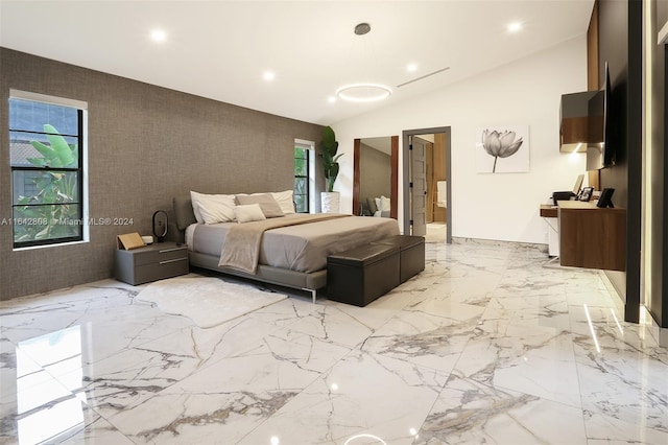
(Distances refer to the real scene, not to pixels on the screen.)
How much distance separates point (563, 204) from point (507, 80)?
10.5ft

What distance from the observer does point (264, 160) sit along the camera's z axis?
6.66m

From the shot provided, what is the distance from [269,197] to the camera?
5.78 meters

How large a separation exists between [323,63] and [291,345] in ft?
13.0

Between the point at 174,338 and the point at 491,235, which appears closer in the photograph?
the point at 174,338

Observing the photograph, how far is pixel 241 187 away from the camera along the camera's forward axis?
20.5 ft

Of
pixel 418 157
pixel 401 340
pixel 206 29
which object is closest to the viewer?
pixel 401 340

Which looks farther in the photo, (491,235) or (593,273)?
(491,235)

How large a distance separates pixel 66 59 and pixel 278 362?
3.93m

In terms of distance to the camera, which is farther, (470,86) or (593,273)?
(470,86)

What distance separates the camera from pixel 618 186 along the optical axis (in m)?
3.37

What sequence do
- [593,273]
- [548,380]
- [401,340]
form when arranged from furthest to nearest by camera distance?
[593,273] > [401,340] > [548,380]

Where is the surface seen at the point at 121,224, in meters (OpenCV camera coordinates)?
(-2.62, 0.02, 4.57)

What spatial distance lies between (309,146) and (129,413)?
21.6 ft

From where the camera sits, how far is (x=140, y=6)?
331cm

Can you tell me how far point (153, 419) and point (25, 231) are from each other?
330 cm

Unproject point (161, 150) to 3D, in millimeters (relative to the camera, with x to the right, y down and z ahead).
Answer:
(-2321, -961, 4977)

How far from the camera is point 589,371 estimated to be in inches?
85.5

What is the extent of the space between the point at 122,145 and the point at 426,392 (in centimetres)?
441

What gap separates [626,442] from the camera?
1550 mm

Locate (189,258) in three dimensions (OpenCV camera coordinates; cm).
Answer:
(-189, 47, 484)

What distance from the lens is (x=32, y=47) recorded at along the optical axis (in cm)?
362

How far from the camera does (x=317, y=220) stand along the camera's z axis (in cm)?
495
